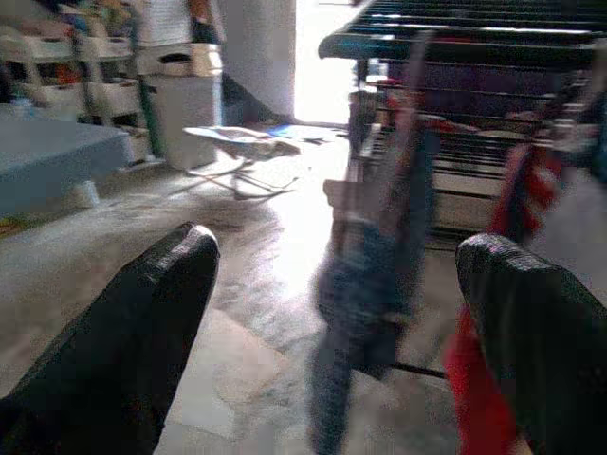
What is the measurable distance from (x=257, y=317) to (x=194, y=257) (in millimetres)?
1145

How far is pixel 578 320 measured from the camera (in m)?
0.064

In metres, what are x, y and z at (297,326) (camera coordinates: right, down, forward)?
(-0.017, 0.312, 1.153)

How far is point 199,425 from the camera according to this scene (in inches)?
34.58

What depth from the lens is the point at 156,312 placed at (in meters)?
0.068

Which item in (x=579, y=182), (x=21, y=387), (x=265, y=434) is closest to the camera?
(x=21, y=387)

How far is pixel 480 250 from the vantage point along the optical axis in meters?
0.093

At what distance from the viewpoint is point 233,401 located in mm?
930

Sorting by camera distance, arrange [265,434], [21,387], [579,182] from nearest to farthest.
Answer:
[21,387], [579,182], [265,434]

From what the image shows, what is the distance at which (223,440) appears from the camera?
849 millimetres

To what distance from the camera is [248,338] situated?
1.104 metres

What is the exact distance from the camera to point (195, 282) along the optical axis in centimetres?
8.6

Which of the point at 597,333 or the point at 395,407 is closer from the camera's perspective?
the point at 597,333

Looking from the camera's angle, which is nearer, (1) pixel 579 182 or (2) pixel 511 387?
(2) pixel 511 387

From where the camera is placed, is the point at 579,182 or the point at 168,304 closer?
the point at 168,304

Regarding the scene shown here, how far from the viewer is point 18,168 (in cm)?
37.7

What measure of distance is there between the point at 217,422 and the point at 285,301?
44.1 cm

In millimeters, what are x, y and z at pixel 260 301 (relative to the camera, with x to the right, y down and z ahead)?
(-139, 257, 1248)

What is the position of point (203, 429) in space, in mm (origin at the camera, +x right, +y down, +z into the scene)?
(-227, 472, 870)

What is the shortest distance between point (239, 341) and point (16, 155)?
0.820 meters

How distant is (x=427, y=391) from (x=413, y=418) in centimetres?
8.9

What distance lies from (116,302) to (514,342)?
0.075m
